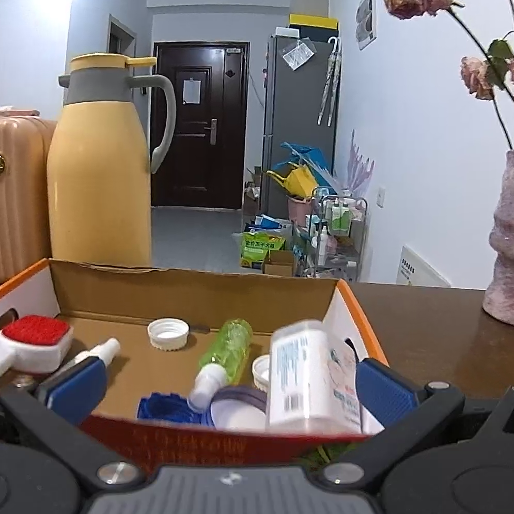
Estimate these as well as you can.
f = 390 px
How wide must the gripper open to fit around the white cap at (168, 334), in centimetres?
The white cap at (168, 334): about 4.1 centimetres.
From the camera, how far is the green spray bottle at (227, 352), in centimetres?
Somewhere near 31.8 centimetres.
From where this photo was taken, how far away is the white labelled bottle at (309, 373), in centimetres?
I'd say 21.1 centimetres.
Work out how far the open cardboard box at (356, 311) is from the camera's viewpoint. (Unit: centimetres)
About 31.5 centimetres from the camera.
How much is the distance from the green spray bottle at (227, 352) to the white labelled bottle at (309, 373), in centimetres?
It's about 11.8 centimetres.
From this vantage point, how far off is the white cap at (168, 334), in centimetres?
The camera is 37.5 centimetres from the white cap at (168, 334).
